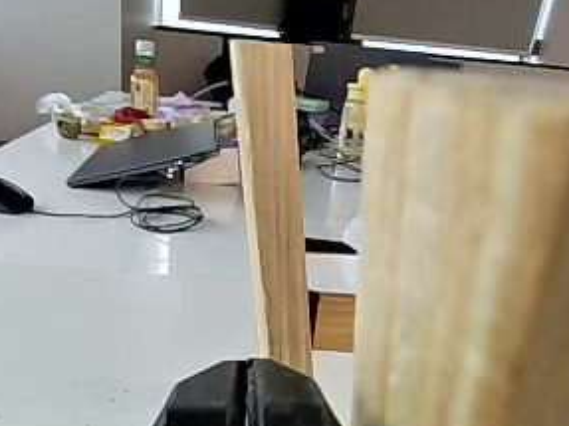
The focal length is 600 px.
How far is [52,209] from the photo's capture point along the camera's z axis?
782 millimetres

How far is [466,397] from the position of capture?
62 mm

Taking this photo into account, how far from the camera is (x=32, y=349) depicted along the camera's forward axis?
1.407 ft

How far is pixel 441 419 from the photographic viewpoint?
66 millimetres

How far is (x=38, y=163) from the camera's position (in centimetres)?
100.5

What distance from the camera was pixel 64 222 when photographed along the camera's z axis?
0.734 m

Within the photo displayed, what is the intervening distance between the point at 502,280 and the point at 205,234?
27.97 inches

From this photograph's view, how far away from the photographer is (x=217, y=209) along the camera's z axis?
2.883 feet

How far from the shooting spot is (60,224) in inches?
28.51

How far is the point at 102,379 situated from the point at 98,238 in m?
0.313

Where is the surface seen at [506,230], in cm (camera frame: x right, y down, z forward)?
(2.0, 0.2, 5.9)

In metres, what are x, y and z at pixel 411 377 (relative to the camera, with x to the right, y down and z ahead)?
(0.015, 0.020, 0.072)

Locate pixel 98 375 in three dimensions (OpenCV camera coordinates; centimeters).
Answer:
(-13.3, 11.4, 40.8)

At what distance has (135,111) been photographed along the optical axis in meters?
1.294

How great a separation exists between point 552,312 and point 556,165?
13 mm
